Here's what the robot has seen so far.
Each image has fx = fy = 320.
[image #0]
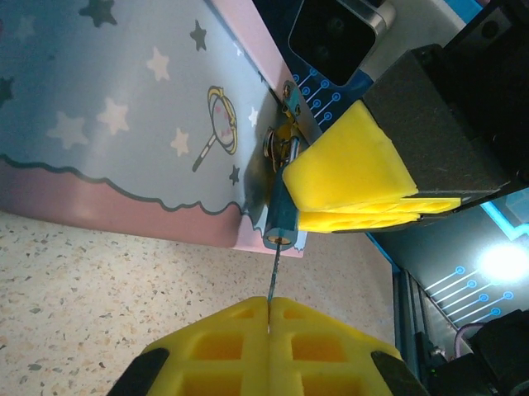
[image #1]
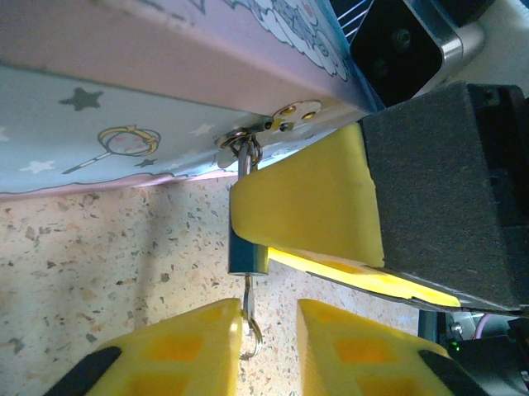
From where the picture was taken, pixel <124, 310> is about 0.098 metres away.
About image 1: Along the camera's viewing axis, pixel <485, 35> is 0.111 metres out.
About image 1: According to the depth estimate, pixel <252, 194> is 0.087 metres from the camera.
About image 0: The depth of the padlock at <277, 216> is 0.102 metres.
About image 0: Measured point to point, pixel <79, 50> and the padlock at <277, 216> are 0.067 metres apart.
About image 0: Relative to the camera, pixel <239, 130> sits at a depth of 0.104 metres.
